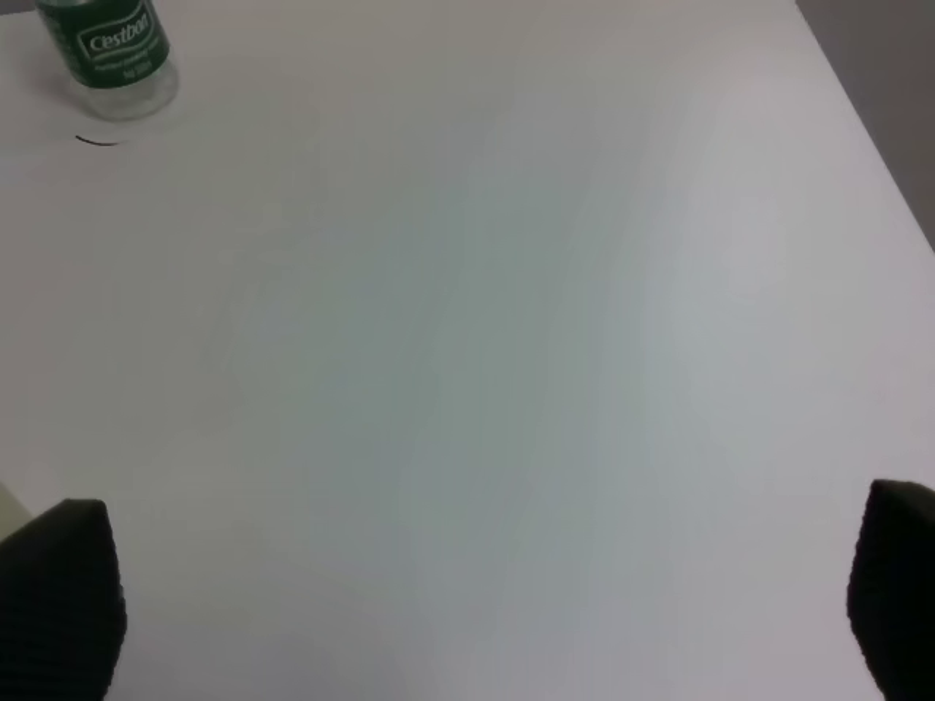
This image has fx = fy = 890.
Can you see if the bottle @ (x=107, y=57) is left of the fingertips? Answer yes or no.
yes
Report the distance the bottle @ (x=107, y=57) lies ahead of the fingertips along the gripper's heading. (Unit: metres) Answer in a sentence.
The along-axis distance from the fingertips to the bottle @ (x=107, y=57) works out to 0.386 m.
